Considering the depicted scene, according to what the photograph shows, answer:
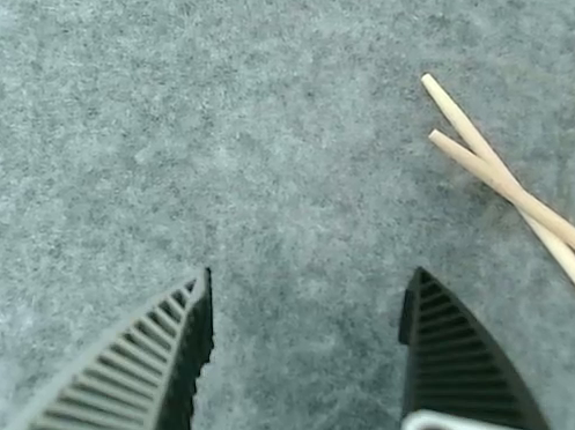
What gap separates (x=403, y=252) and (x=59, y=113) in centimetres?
11.5

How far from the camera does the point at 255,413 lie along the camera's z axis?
0.486ft

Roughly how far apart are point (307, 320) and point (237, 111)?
0.223ft

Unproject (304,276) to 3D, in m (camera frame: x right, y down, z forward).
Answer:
(0.005, 0.018, 0.155)

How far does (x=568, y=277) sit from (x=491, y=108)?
0.185 feet

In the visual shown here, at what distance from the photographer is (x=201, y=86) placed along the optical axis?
16.5 cm

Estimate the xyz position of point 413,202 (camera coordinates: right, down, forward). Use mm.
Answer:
(38, -4, 161)

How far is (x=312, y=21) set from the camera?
171 millimetres

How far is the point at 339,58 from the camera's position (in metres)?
0.169

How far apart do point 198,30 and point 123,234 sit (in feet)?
0.230

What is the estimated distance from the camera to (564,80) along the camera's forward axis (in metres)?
0.170

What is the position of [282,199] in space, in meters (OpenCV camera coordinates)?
(-0.001, -0.005, 0.159)

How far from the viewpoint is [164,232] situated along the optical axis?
0.156 m

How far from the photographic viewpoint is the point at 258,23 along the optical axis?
0.170 m

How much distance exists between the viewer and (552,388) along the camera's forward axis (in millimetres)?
153

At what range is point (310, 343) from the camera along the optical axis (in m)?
0.152

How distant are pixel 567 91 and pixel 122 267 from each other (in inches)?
5.89

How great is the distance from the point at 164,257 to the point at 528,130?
0.392 ft
